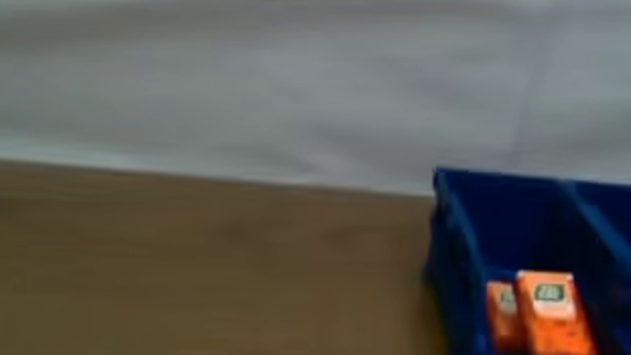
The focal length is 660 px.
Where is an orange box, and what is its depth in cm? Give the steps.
Pixel: (561, 341)
Endpoints: (525, 327), (583, 310)
Size in the image = sqrt((583 - 525)^2 + (327 - 310)^2) = 60 px
Physical size ≈ 3.8 cm
Distance from the camera = focal length * physical size / size in the image = 660 * 3.8 / 60 = 41.8 cm
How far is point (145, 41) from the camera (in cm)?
57.8
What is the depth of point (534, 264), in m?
0.511
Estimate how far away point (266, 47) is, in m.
0.578
